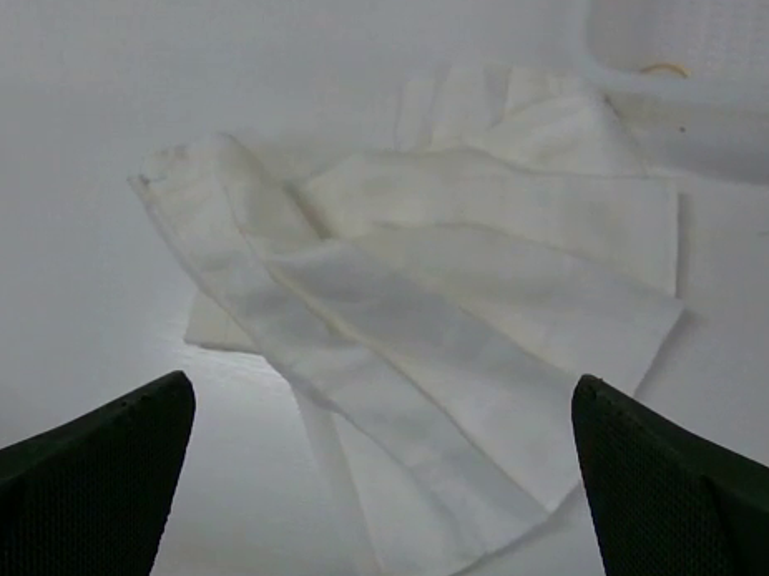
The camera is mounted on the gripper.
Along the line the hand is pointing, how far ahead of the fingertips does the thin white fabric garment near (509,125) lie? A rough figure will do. about 0.34 m
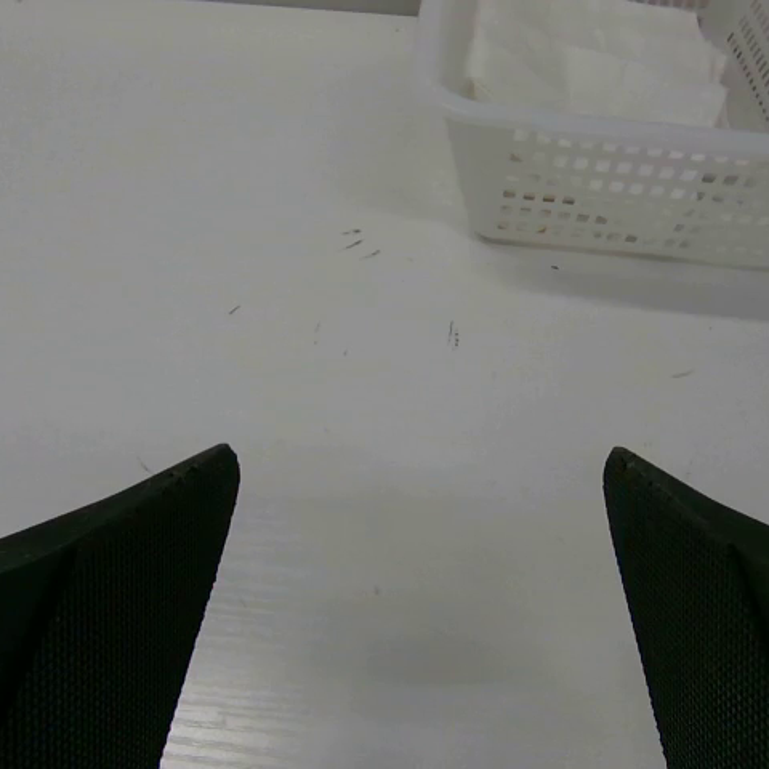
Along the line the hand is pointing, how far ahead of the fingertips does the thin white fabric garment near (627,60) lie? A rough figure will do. about 0.42 m
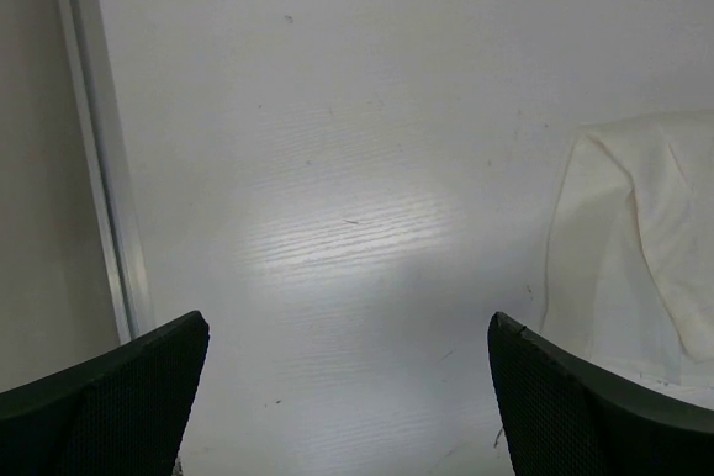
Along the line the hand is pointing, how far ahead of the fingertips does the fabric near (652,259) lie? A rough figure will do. about 0.15 m
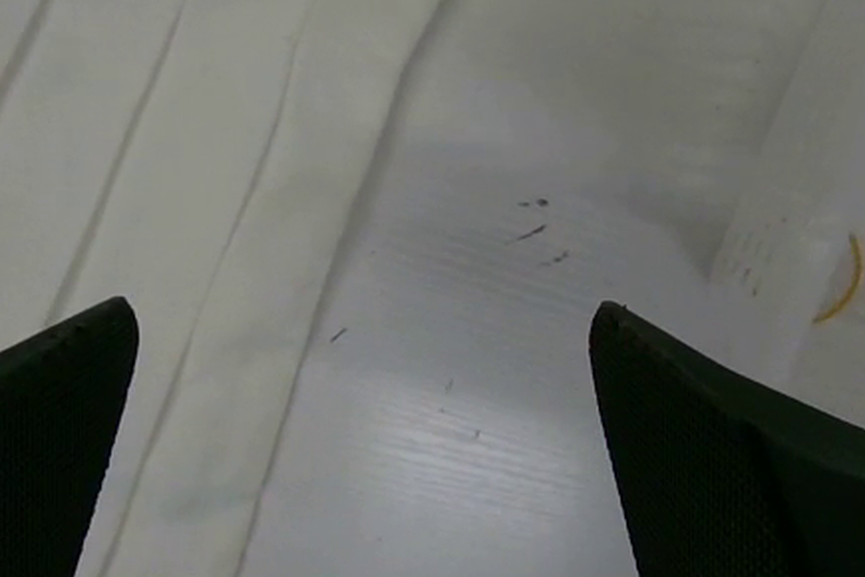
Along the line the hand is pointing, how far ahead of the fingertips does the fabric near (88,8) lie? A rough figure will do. about 0.14 m
